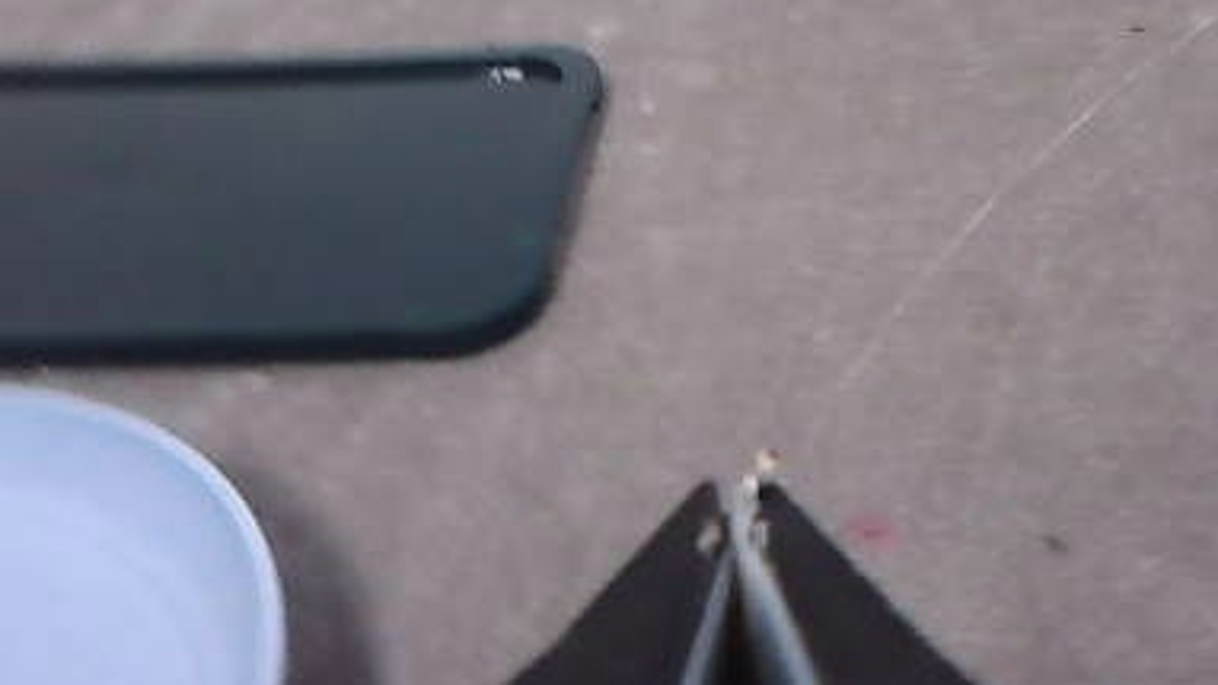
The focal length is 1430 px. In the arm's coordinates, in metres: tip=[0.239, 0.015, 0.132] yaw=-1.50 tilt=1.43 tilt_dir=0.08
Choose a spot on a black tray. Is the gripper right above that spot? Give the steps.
Black tray: at (141, 199)
Going straight down, the gripper lands: below the image
Offset right in the image ≈ -0.179 m
Offset up in the image ≈ 0.281 m
Image right, in the arm's axes = (cos(yaw), sin(yaw)) = (cos(-1.50), sin(-1.50)) = (0.071, -0.997)
Image up, in the arm's axes = (-sin(yaw), cos(yaw)) = (0.997, 0.071)
Move = offset right × image right + offset up × image up = -0.179 × (0.071, -0.997) + 0.281 × (0.997, 0.071) = (0.267, 0.198) m
New position = tip + move = (0.239, 0.015) + (0.267, 0.198) = (0.506, 0.213) m
Distance to move = √(0.267² + 0.198²) = 0.332 m
Lined up (within 0.02 m)? 0.332 ≥ 0.02, so no
